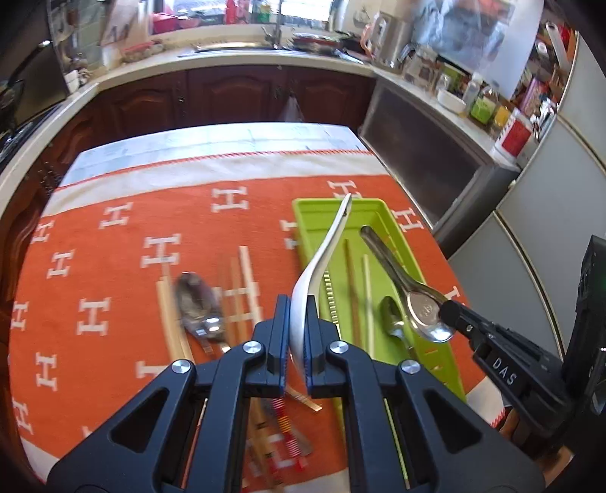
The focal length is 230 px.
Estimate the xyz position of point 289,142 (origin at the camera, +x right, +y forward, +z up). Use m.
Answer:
(-0.013, 0.426, 0.187)

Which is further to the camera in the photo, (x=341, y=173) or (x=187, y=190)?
(x=341, y=173)

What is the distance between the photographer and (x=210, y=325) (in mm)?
194

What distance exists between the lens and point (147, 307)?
198 mm

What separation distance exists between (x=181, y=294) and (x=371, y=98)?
1.026 metres

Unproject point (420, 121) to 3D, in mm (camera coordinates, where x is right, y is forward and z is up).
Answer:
(413, 626, 390)

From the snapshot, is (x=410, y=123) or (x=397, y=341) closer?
(x=397, y=341)

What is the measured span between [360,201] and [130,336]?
300 mm

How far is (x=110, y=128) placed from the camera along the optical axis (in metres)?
0.599

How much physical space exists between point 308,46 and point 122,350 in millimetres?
1156

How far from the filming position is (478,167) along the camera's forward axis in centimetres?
46.2

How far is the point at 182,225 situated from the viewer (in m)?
0.267

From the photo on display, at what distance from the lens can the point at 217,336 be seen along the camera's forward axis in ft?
0.623

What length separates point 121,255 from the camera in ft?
0.739

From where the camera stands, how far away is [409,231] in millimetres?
322

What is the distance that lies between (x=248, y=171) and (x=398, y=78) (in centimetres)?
86.5

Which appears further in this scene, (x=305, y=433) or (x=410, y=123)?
(x=410, y=123)
